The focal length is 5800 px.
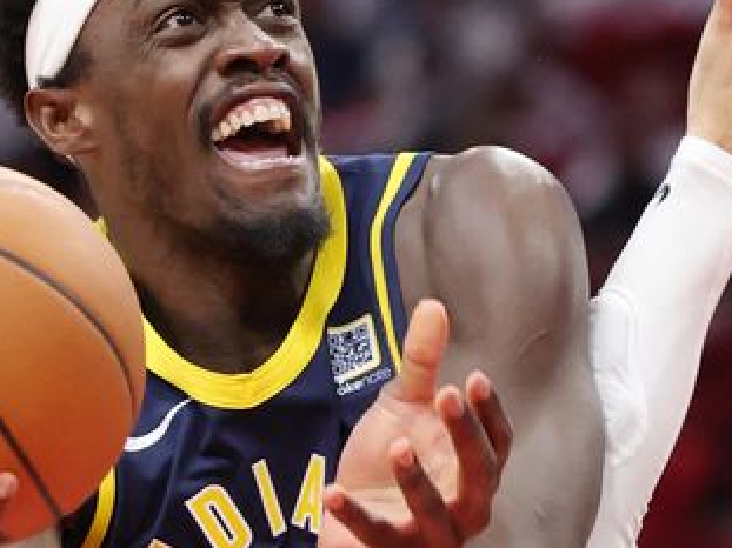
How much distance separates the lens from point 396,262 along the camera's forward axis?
826 centimetres

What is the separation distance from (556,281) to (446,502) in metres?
1.57

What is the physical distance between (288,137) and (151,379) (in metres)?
0.39

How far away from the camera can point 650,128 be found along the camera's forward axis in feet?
80.4

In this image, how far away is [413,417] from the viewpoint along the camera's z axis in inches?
249

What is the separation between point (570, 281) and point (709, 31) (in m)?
0.62

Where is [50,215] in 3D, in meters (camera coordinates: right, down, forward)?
(-0.37, -0.07, 6.90)

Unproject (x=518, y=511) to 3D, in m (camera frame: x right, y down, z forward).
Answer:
(0.19, 0.30, 7.30)

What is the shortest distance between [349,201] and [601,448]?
0.90 m

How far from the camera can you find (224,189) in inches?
318

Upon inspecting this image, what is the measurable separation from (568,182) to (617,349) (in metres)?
16.9

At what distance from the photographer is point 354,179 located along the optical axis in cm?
845

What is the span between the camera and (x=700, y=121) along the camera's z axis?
8.37 metres

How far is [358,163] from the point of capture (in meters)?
8.54

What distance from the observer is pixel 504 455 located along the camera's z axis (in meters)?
6.30

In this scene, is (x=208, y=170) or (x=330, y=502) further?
(x=208, y=170)

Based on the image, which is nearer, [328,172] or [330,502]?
[330,502]

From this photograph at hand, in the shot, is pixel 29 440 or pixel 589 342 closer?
pixel 29 440

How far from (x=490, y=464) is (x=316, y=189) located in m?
1.99

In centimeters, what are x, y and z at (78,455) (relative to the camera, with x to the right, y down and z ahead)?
(-33, 21, 672)

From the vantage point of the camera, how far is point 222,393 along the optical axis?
809 centimetres
